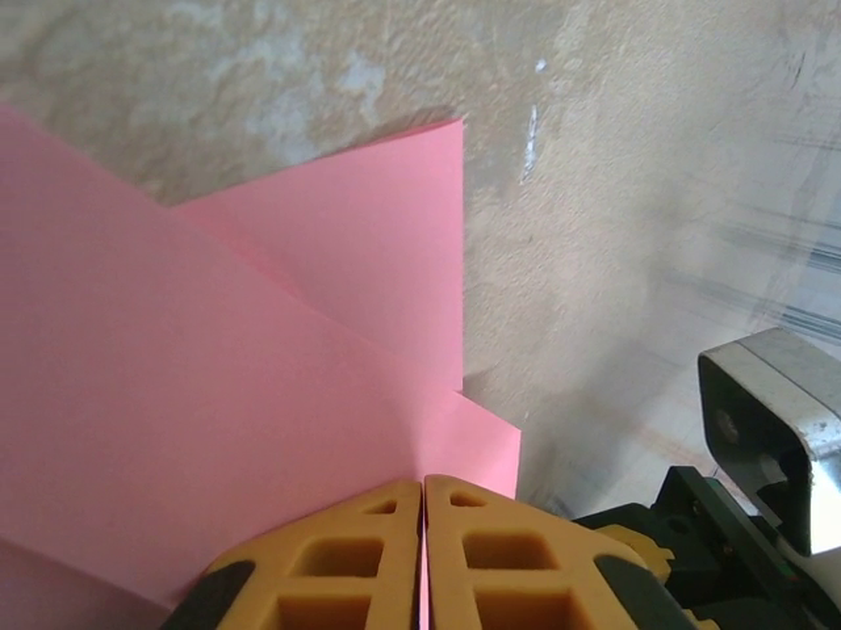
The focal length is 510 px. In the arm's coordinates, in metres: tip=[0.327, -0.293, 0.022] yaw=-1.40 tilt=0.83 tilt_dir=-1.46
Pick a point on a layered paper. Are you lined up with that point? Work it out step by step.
Layered paper: pixel (263, 381)
Going straight down, the gripper lands at: (402, 485)
Error right in the picture ≈ -0.024 m
Error up in the picture ≈ 0.038 m
Picture right, in the arm's axes = (cos(yaw), sin(yaw)) = (cos(-1.40), sin(-1.40)) = (0.170, -0.985)
Picture up, in the arm's axes = (-sin(yaw), cos(yaw)) = (0.985, 0.170)
Move = error right × picture right + error up × picture up = -0.024 × (0.170, -0.985) + 0.038 × (0.985, 0.170) = (0.033, 0.030) m
Goal = tip + move = (0.327, -0.293) + (0.033, 0.030) = (0.360, -0.263) m
Distance to move = √(0.033² + 0.030²) = 0.045 m
Lined up (within 0.02 m)? 0.045 ≥ 0.02, so no
